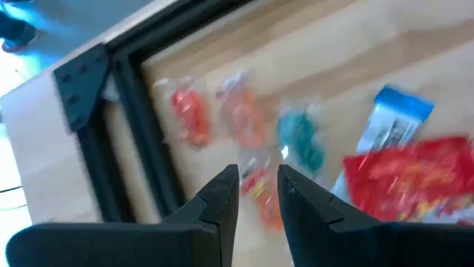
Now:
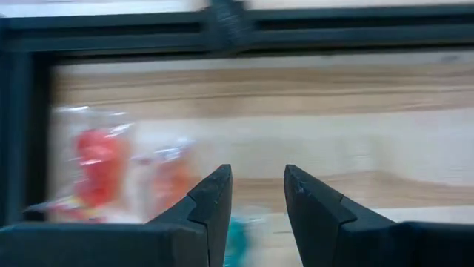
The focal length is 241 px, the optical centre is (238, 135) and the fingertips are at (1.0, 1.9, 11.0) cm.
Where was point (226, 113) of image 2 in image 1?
[263, 44]
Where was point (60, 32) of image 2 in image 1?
[140, 34]
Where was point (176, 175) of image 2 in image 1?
[243, 99]
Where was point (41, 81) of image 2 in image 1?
[139, 73]
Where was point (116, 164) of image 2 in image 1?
[200, 108]
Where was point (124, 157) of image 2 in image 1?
[203, 101]
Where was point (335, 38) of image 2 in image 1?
out of view
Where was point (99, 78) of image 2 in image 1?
[170, 57]
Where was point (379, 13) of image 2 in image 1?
out of view
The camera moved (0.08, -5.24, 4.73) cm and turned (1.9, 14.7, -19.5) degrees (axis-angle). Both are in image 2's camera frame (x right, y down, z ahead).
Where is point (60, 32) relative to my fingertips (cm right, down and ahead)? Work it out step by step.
In image 1: (140, 34)
Lens distortion: small
Corrected for the turn = (140, 34) rotated by (-1.9, -14.7, 19.5) degrees = (107, -10)
Parallax in x = 107 - 60 = 47 px
Pixels from centre = 107 - 238 = -131 px
Depth = (focal length · move right - pixels from centre · move ahead) / parallax = (241 · 0.08 - (-131) · 4.73) / 47 = (19.28 - (-619.63)) / 47 = 638.91 / 47 = 13.6 cm
Right of the camera ≈ -10.2 cm
Down from the camera ≈ -5.9 cm
Offset = (right, down, depth) - fingertips = (-10.2, -5.9, 13.6) - (1.0, 1.9, 11.0) = (-11.2, -7.8, 2.6) cm
Is that point where the fingertips would close? no
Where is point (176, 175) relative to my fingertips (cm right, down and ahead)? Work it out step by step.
In image 1: (243, 99)
Lens distortion: small
Corrected for the turn = (243, 99) rotated by (-1.9, -14.7, 19.5) degrees = (192, 100)
Parallax in y = 100 - 175 = -75 px
Pixels from centre = 100 - 135 = -35 px
Depth = (focal length · move down - pixels from centre · move ahead) / parallax = (241 · (-5.24) - (-35) · 4.73) / (-75) = (-1262.84 - (-165.55)) / (-75) = -1097.29 / (-75) = 14.6 cm
Right of the camera = (x - centre x) · depth / focal length = (176 - 238) · 14.6 / 241 = -3.8 cm
Down from the camera = (y - centre y) · depth / focal length = (175 - 135) · 14.6 / 241 = 2.4 cm
Offset = (right, down, depth) - fingertips = (-3.8, 2.4, 14.6) - (1.0, 1.9, 11.0) = (-4.8, 0.5, 3.6) cm
Is that point where the fingertips would close? no
